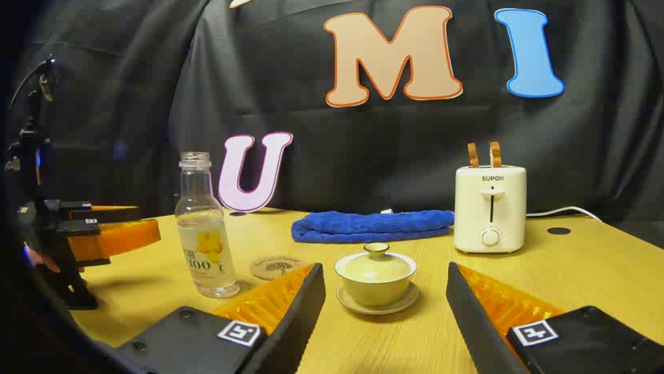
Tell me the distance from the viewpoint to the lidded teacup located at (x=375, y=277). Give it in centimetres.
The lidded teacup located at (x=375, y=277) appears at a camera distance of 25.0 cm.
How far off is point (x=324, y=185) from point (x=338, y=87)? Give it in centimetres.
From point (x=338, y=87) to point (x=324, y=185) it is 34.5 cm.
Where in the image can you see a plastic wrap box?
I can't answer that: there isn't a plastic wrap box in the photo.
